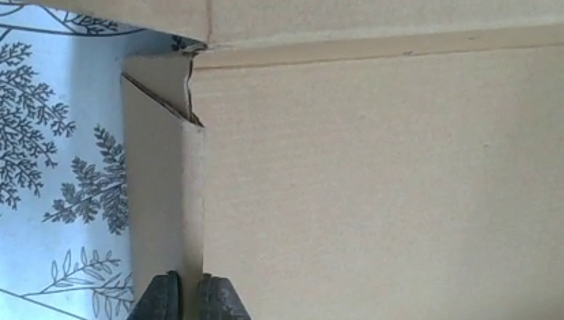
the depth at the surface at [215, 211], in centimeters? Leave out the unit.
20.1

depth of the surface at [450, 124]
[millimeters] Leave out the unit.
245

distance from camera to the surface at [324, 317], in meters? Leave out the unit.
0.247

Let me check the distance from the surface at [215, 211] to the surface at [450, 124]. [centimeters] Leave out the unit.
10.4

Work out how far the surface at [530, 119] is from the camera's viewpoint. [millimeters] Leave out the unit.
268

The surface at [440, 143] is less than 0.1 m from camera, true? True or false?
false

